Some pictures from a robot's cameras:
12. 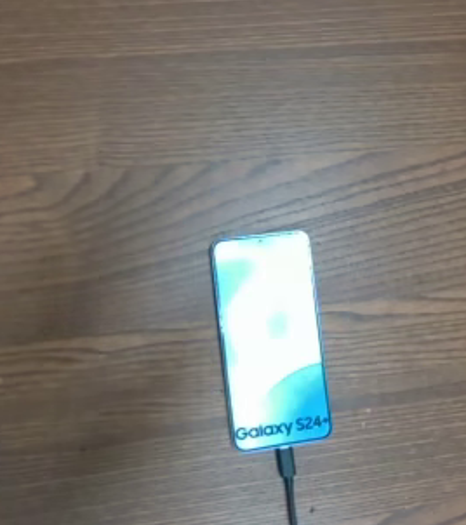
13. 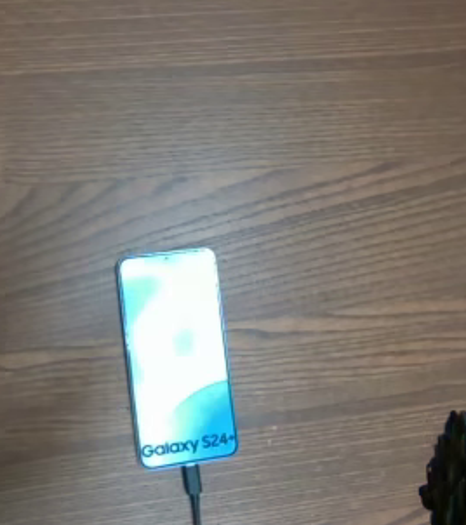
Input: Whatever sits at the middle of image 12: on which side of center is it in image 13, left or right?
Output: Left.
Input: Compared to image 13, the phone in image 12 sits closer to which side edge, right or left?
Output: Right.
